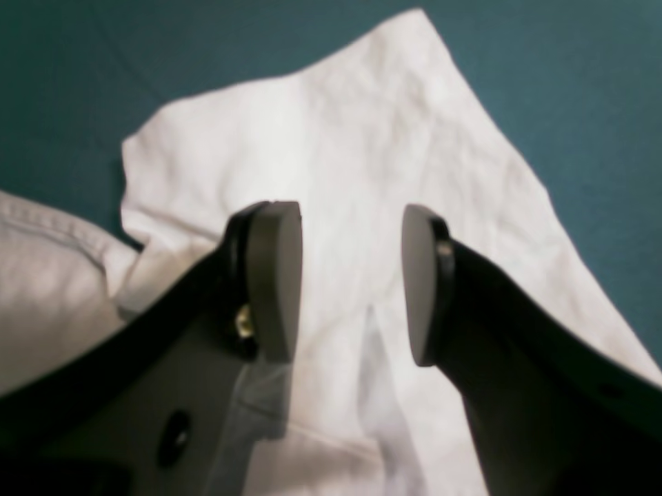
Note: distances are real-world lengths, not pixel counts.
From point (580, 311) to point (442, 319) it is 3.8 inches.
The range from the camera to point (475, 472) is 5.7 inches.
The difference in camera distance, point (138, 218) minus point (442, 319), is 4.4 inches.
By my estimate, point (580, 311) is 5.8 inches from the camera.
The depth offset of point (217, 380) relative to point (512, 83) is -3.5 inches.
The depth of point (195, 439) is 3.0 inches.
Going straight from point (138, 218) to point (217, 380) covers 5.7 inches.
